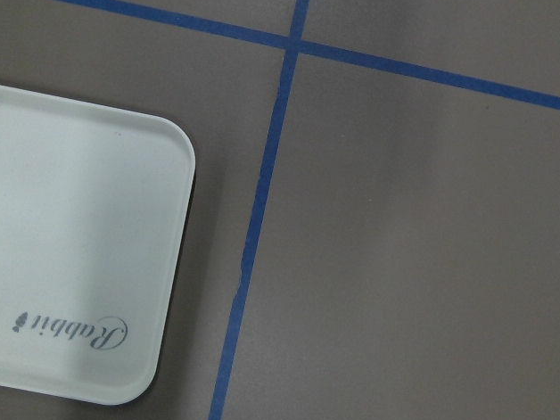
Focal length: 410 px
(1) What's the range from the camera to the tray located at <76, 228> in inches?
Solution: Roughly 12.6 inches.
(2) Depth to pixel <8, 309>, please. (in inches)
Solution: Roughly 12.6 inches.
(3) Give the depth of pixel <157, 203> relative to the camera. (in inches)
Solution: Roughly 12.7 inches.
